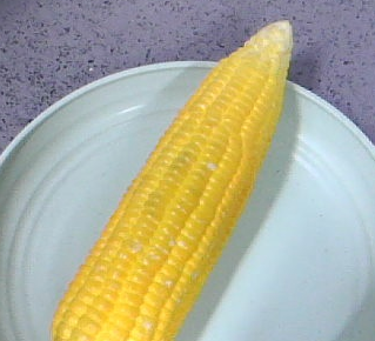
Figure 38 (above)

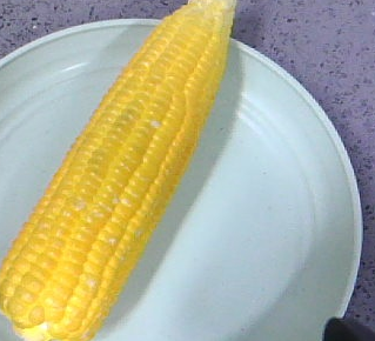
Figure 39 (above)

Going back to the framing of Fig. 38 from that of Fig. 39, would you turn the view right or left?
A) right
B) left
B
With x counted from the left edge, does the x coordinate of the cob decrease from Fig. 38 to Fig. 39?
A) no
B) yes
B
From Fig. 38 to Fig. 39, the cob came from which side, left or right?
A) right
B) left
A
